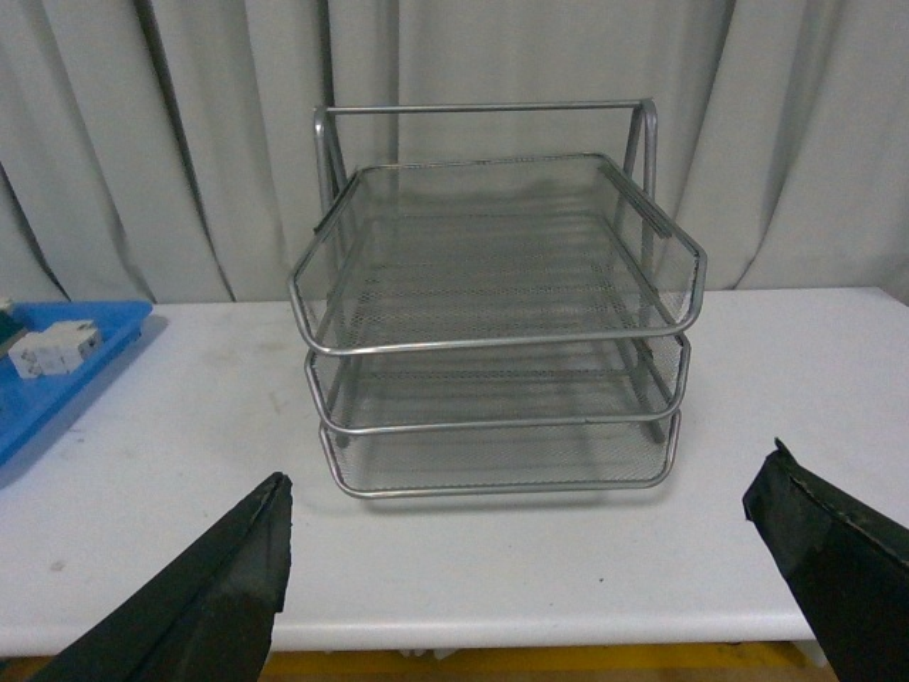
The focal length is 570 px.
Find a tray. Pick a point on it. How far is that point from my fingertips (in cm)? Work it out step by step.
Where the fingertips would meet: at (499, 475), depth ~ 10.0 cm
Tray: at (583, 256), depth ~ 69.0 cm
Forward = object depth - fingertip depth = 69.0 - 10.0 = 59.0 cm
Right of the fingertips ~ 14.8 cm
Down from the fingertips ~ -13.4 cm
Total distance = sqrt(forward**2 + right**2 + down**2) = sqrt(59.0**2 + 14.8**2 + (-13.4)**2) = 62.3 cm
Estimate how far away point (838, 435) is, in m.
0.51
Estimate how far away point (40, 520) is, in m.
0.44
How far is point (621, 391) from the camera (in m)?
0.56
